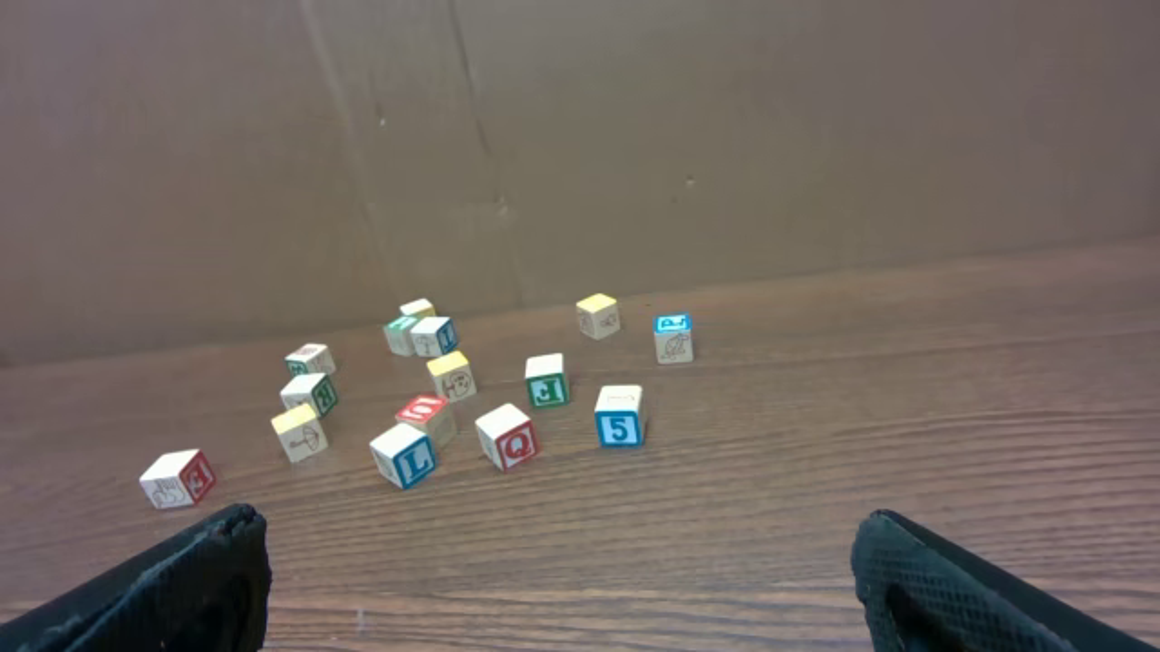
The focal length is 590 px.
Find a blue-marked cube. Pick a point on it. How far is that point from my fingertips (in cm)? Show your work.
Where the fingertips would meet: at (573, 539), depth ≈ 9.5 cm
Blue-marked cube: at (618, 417), depth ≈ 39.4 cm
Forward = object depth − fingertip depth = 39.4 − 9.5 = 29.9 cm
Right of the fingertips ≈ 3.0 cm
Down from the fingertips ≈ 2.8 cm
Distance = √(forward² + right² + down²) = √(29.9² + 3.0² + 2.8²) = 30.2 cm
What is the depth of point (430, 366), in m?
0.496
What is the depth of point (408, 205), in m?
0.621
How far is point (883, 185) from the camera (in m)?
0.550
